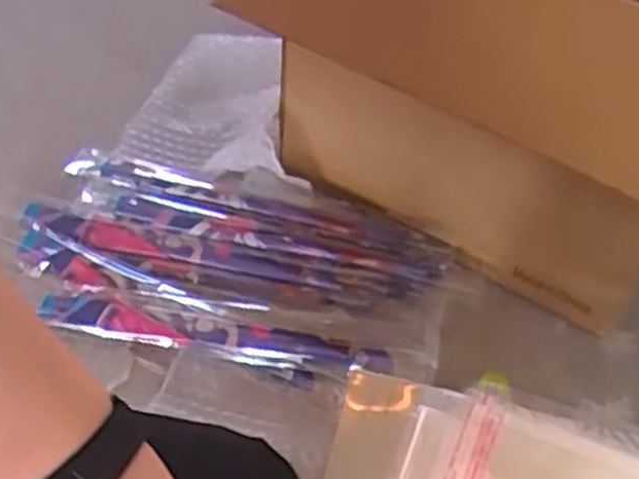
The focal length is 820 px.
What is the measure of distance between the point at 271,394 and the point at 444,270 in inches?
12.68

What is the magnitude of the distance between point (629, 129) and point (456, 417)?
65.5 cm

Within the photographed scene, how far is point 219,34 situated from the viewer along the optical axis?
1.515 metres

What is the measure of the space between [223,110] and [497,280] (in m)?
0.549

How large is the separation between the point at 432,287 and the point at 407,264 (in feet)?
0.175

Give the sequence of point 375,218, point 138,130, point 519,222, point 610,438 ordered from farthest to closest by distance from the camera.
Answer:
point 138,130 > point 375,218 > point 519,222 > point 610,438

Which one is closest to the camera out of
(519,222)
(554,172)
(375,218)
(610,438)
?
(610,438)

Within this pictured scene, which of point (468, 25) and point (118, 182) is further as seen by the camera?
point (118, 182)

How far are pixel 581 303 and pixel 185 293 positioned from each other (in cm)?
56.8

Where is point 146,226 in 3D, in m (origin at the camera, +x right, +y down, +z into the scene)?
(-0.266, -0.020, 1.259)

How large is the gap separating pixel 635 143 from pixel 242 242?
0.570 meters

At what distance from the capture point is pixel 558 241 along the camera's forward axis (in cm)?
115.4

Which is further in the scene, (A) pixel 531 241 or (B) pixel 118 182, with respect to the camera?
(B) pixel 118 182

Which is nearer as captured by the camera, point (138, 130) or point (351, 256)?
point (351, 256)

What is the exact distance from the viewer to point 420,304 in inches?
46.95

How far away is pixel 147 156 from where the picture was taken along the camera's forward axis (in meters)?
1.404

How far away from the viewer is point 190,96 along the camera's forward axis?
57.84 inches

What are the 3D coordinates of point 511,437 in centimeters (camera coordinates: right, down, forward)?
(13.8, 14.2, 59.6)

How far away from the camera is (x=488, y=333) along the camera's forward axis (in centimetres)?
120.4

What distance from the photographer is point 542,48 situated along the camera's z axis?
1.077 metres

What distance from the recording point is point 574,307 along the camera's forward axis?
120.9 cm

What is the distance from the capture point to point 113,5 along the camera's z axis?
1.567 m

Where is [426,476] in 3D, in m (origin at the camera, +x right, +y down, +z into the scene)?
(0.074, 0.164, 0.573)
